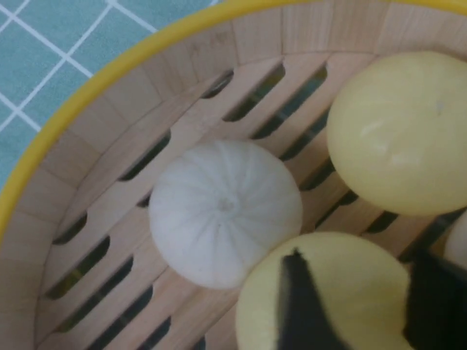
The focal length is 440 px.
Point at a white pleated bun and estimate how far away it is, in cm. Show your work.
Position in the image: (224, 209)
Edges: (165, 260), (278, 159)
Apparent span = sqrt((278 - 165)^2 + (260 - 159)^2) = 152 px
True span ≈ 5.2 cm
Depth = focal length * true span / apparent span = 440 * 5.2 / 152 = 15.1 cm
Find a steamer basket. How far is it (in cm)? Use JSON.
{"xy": [10, 184], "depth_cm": 15.3}
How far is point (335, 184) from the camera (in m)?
0.167
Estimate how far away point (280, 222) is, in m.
0.140
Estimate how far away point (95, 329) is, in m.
0.175
